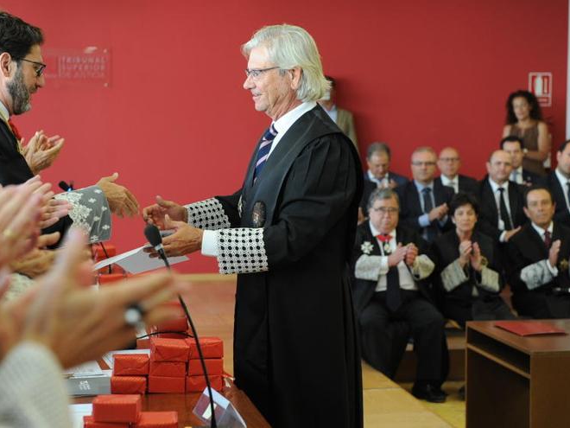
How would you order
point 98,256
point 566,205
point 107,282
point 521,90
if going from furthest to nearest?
point 521,90 > point 566,205 > point 98,256 > point 107,282

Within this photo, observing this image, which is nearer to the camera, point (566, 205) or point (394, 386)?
point (394, 386)

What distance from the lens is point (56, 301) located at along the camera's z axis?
3.20 ft

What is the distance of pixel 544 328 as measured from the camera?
4086 mm

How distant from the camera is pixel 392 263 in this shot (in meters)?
5.29

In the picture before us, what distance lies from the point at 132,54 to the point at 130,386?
625cm

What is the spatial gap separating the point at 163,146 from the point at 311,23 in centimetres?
180

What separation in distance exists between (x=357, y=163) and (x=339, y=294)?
0.39 meters

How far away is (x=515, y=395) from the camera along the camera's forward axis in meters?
4.27

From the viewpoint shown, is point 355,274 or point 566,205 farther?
point 566,205

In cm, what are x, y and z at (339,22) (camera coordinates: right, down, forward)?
(51, -180, 834)

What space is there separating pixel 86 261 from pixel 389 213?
415cm

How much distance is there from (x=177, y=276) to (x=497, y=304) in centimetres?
470

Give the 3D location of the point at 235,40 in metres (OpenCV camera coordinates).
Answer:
(-0.46, -1.60, 8.19)

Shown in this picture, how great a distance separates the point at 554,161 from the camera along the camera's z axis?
8.80m

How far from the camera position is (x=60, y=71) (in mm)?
7880

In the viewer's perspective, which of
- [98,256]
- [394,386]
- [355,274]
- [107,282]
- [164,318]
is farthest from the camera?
[355,274]

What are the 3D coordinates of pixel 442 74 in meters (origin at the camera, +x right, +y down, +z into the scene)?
(1.52, -1.34, 8.56)

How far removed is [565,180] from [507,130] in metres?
1.18

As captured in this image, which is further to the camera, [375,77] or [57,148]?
[375,77]

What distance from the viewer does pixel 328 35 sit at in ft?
27.3

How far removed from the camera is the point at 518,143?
7383mm

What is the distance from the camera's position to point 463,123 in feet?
28.3
